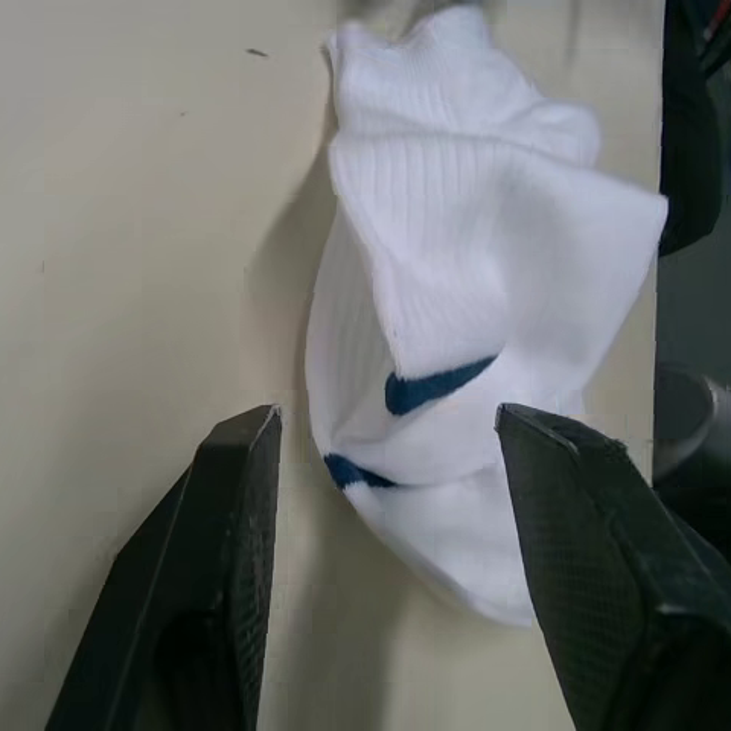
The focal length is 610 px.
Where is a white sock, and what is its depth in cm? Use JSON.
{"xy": [486, 259], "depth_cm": 12.0}
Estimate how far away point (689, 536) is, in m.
0.061
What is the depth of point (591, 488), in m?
0.067
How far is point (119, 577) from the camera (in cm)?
6.2
